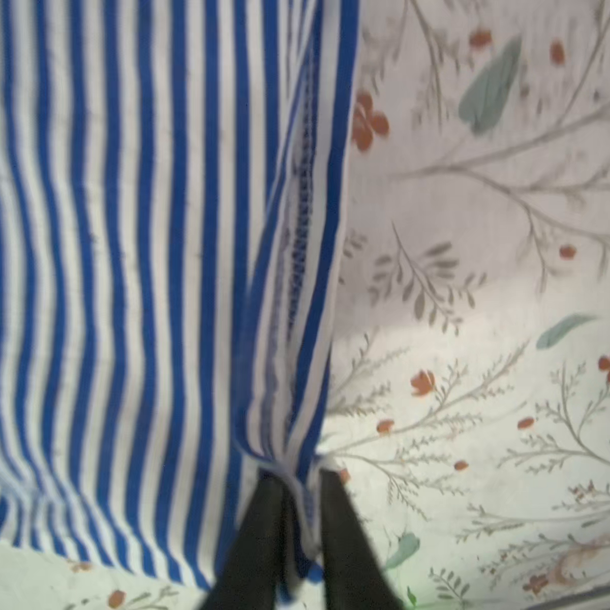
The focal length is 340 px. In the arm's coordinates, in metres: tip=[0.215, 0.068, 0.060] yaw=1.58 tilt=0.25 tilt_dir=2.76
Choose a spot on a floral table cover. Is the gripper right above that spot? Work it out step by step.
Floral table cover: at (550, 252)
Going straight down, the gripper lands at: (286, 396)
Offset right in the image ≈ 0.114 m
Offset up in the image ≈ 0.054 m
Image right, in the arm's axes = (cos(yaw), sin(yaw)) = (cos(1.58), sin(1.58)) = (-0.009, 1.000)
Image up, in the arm's axes = (-sin(yaw), cos(yaw)) = (-1.000, -0.009)
Move = offset right × image right + offset up × image up = 0.114 × (-0.009, 1.000) + 0.054 × (-1.000, -0.009) = (-0.055, 0.114) m
Goal = tip + move = (0.215, 0.068) + (-0.055, 0.114) = (0.160, 0.182) m
Length of the move = √((-0.055)² + 0.114²) = 0.127 m
Lined up (within 0.02 m)? 0.127 ≥ 0.02, so no
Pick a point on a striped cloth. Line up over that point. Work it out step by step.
Striped cloth: at (79, 166)
Going straight down, the gripper lands at: (286, 396)
Offset right in the image ≈ -0.065 m
Offset up in the image ≈ 0.083 m
Image right, in the arm's axes = (cos(yaw), sin(yaw)) = (cos(1.58), sin(1.58)) = (-0.009, 1.000)
Image up, in the arm's axes = (-sin(yaw), cos(yaw)) = (-1.000, -0.009)
Move = offset right × image right + offset up × image up = -0.065 × (-0.009, 1.000) + 0.083 × (-1.000, -0.009) = (-0.082, -0.066) m
Goal = tip + move = (0.215, 0.068) + (-0.082, -0.066) = (0.133, 0.002) m
Length of the move = √((-0.082)² + (-0.066)²) = 0.105 m
Lined up already (within 0.02 m)? 0.105 ≥ 0.02, so no
